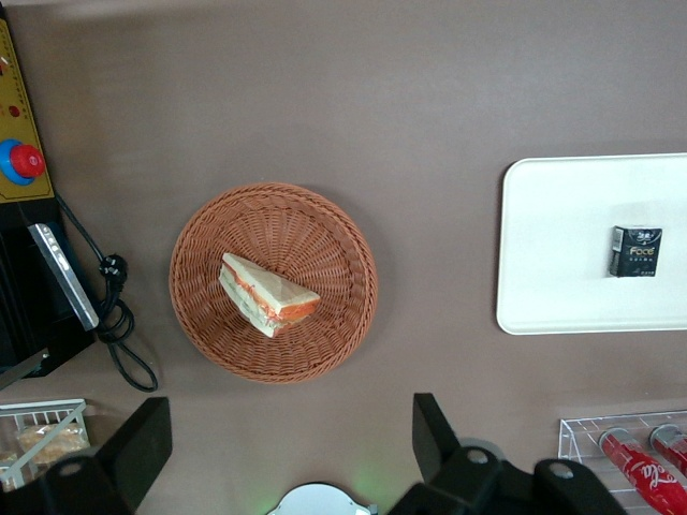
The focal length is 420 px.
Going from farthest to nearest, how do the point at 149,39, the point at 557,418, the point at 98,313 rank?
the point at 557,418
the point at 98,313
the point at 149,39

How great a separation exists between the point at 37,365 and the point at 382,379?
487 millimetres

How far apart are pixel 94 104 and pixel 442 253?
0.54m

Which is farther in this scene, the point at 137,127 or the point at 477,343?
the point at 477,343

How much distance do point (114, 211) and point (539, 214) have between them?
2.052 ft

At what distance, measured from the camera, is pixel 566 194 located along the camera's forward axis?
0.60m

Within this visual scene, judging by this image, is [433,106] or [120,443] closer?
[120,443]

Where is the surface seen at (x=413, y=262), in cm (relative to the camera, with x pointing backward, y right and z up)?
(-62.5, 10.1, 0.1)

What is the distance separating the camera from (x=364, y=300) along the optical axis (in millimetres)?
588

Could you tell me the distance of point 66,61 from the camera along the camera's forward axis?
22.30 inches

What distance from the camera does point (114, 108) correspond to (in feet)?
1.90

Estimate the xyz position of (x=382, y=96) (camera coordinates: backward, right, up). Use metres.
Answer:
(-0.570, 0.050, 0.229)

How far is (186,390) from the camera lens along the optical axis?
68.3 cm

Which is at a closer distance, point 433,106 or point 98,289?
point 433,106

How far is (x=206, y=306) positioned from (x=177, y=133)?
25.3cm

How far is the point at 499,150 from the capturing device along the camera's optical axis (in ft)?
1.92

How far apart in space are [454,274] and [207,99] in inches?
17.12

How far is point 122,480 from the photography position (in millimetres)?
105

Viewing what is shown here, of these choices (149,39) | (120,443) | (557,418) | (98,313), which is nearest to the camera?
(120,443)

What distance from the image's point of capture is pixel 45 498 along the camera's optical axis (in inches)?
3.44

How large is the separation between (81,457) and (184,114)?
1.866 ft

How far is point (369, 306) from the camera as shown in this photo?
584mm

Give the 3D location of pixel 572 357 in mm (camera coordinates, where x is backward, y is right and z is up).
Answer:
(-658, 360, -151)
